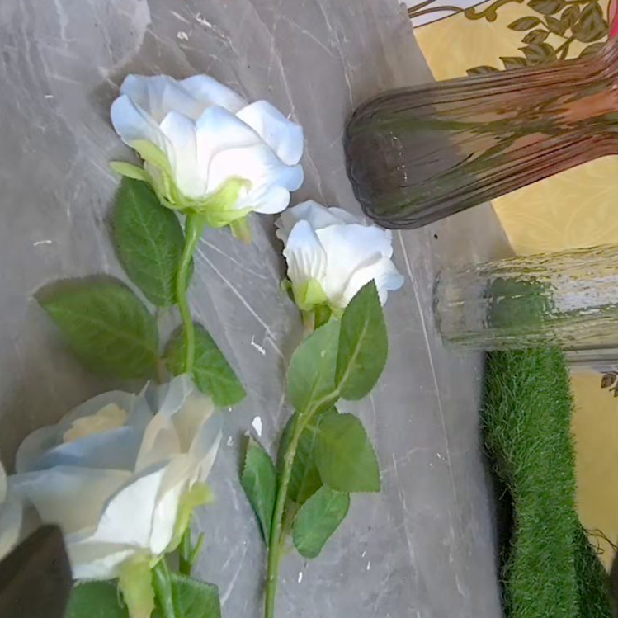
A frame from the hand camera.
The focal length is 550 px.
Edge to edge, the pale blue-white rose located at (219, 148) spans 5 cm.
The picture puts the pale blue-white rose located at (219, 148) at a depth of 23 cm.
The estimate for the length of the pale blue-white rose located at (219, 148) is 9 cm.
